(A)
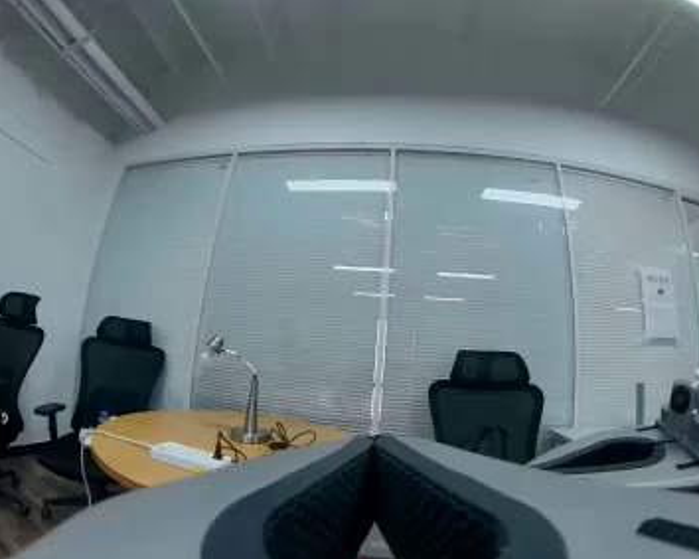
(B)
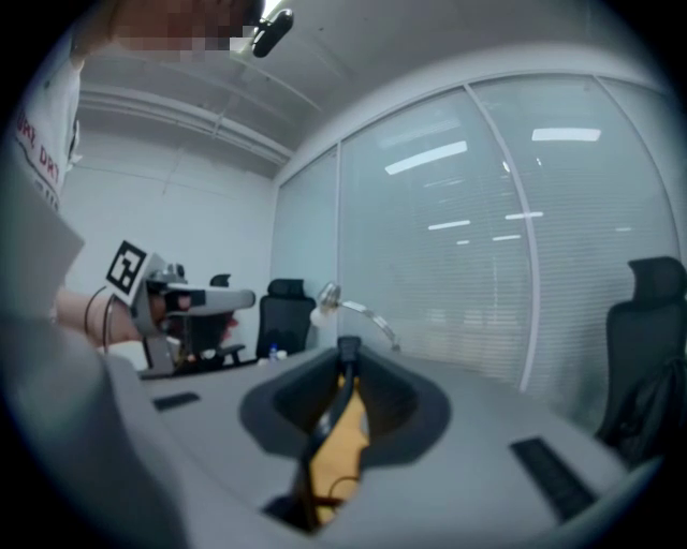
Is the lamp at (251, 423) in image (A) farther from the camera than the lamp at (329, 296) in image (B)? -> yes
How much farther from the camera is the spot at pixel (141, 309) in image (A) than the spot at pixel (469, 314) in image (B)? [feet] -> 4.0 feet
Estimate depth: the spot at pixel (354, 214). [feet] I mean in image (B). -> ~3.6 feet
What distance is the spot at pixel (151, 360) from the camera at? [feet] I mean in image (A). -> ~5.3 feet
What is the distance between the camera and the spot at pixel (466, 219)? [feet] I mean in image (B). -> ~2.1 feet
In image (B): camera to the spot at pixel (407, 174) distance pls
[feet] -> ~2.8 feet
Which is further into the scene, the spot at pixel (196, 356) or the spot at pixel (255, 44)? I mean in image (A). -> the spot at pixel (255, 44)
